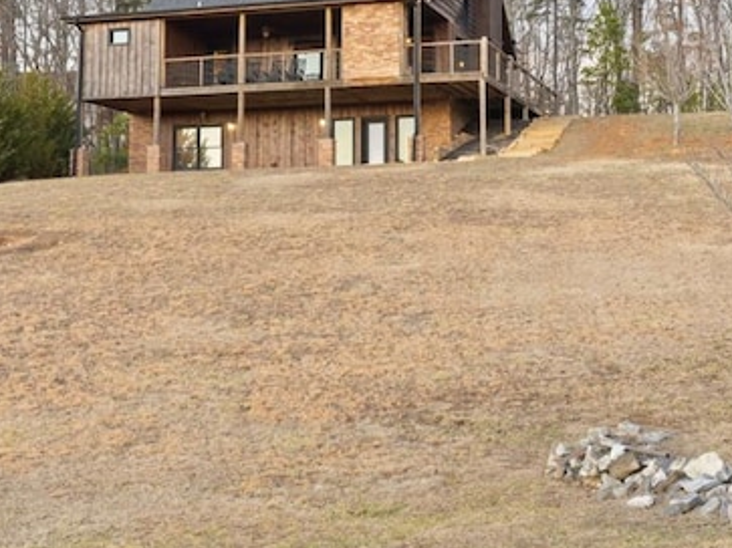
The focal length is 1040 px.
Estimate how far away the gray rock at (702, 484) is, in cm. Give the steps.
Endpoints: (679, 485), (720, 481)
Physical size ≈ 25.5 cm
Size in pixels = √((720 − 679)² + (485 − 481)²) = 41 px
Distance = focal length × physical size / size in pixels = 1040 × 25.5 / 41 = 646.8 cm
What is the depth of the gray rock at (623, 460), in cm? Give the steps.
Endpoints: (608, 475), (633, 451)
Physical size ≈ 24.4 cm
Size in pixels = √((633 − 608)² + (475 − 451)²) = 35 px
Distance = focal length × physical size / size in pixels = 1040 × 24.4 / 35 = 725.0 cm
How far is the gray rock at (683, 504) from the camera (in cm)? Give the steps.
Endpoints: (666, 508), (704, 500)
Physical size ≈ 22.9 cm
Size in pixels = √((704 − 666)² + (508 − 500)²) = 39 px
Distance = focal length × physical size / size in pixels = 1040 × 22.9 / 39 = 610.7 cm
